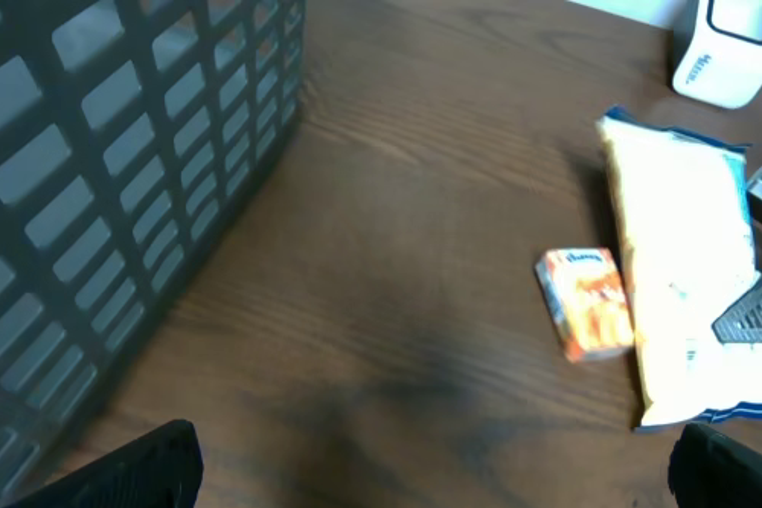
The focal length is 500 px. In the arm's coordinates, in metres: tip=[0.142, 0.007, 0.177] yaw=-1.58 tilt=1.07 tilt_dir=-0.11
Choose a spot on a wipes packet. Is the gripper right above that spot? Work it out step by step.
Wipes packet: at (709, 380)
Going straight down, the gripper lands: below the picture
Offset right in the picture ≈ 0.211 m
Offset up in the picture ≈ 0.098 m
Picture right, in the arm's axes = (cos(yaw), sin(yaw)) = (cos(-1.58), sin(-1.58)) = (-0.009, -1.000)
Picture up, in the arm's axes = (-sin(yaw), cos(yaw)) = (1.000, -0.009)
Move = offset right × picture right + offset up × picture up = 0.211 × (-0.009, -1.000) + 0.098 × (1.000, -0.009) = (0.096, -0.212) m
Target = tip + move = (0.142, 0.007) + (0.096, -0.212) = (0.238, -0.205) m
Distance to move = √(0.096² + (-0.212)²) = 0.233 m
Lined up (within 0.02 m)? 0.233 ≥ 0.02, so no
